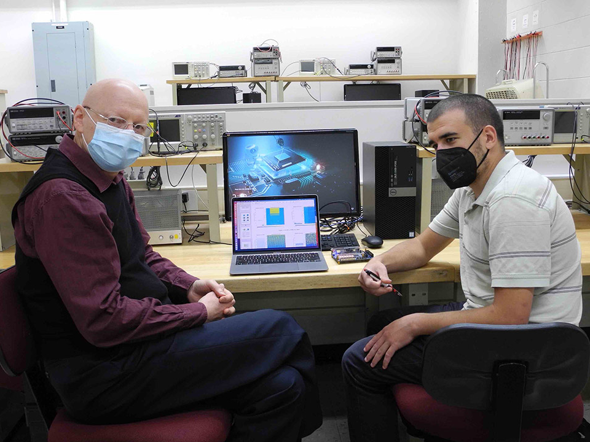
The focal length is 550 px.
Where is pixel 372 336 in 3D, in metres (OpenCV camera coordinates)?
(0.22, 0.33, 1.60)

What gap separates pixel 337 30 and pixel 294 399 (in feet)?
20.2

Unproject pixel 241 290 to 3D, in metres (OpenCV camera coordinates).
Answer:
(-0.17, 0.22, 1.75)

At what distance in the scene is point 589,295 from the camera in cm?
250

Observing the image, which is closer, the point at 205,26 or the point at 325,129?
the point at 325,129

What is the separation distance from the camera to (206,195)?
8.75 feet

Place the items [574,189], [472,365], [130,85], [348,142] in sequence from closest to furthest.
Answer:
1. [472,365]
2. [130,85]
3. [348,142]
4. [574,189]

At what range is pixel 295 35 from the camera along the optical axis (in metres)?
6.80

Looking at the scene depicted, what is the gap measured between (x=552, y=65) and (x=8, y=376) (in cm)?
538

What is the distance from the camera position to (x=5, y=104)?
5447mm

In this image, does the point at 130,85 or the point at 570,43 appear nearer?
the point at 130,85

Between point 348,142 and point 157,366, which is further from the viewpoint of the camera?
point 348,142

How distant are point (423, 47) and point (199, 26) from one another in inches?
109

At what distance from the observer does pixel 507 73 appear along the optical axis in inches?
238

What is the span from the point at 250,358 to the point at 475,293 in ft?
2.12

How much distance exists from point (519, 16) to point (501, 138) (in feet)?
17.0

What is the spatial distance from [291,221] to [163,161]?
1.83 ft

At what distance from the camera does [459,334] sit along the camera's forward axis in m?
1.18

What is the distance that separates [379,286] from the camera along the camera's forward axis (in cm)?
169

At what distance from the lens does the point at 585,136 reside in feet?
7.64

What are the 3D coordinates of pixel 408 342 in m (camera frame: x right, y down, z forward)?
(0.30, 0.32, 1.46)

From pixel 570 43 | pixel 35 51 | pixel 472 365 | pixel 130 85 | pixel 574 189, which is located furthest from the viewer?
pixel 35 51

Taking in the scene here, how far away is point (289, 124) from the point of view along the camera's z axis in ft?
9.00
